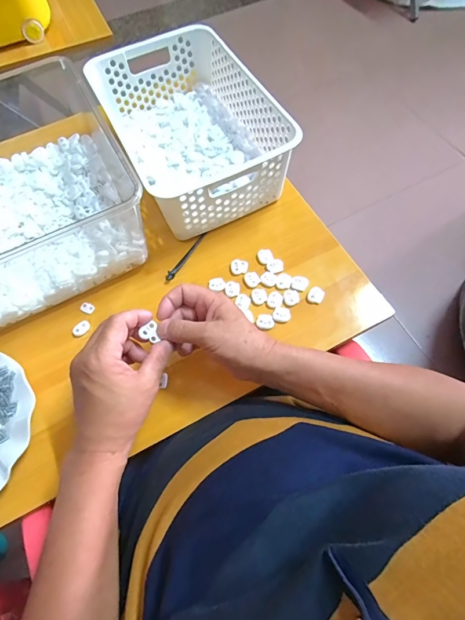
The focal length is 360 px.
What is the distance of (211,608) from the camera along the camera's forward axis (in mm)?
221

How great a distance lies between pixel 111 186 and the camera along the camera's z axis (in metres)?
0.533

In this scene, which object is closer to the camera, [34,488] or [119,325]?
[119,325]

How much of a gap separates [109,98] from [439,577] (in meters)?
0.685

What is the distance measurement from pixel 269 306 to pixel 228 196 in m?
0.154

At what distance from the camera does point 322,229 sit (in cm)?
51.6

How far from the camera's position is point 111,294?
19.35 inches

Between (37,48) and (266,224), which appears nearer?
(266,224)

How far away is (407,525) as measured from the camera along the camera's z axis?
0.205 metres

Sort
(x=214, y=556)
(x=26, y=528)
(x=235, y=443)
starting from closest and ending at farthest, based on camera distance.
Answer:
(x=214, y=556) → (x=235, y=443) → (x=26, y=528)

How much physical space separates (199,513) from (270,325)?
0.762 feet

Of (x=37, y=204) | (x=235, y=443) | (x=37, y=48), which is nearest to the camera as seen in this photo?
(x=235, y=443)

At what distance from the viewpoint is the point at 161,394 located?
43.2 centimetres

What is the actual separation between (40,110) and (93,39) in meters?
0.308

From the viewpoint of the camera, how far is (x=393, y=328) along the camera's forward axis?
3.158 feet

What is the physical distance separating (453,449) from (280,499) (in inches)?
7.30

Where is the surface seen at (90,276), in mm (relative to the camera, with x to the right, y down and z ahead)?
(-181, -42, 455)

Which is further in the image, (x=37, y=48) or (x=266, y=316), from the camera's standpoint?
(x=37, y=48)

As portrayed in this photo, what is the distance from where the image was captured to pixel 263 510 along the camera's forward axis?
26.9 centimetres

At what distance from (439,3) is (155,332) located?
219.3 cm

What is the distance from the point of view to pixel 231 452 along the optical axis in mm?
316

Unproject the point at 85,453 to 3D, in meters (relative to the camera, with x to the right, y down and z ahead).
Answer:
(-0.127, 0.124, 0.308)

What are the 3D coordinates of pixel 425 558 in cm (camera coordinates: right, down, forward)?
(9.9, 12.7, 18.3)
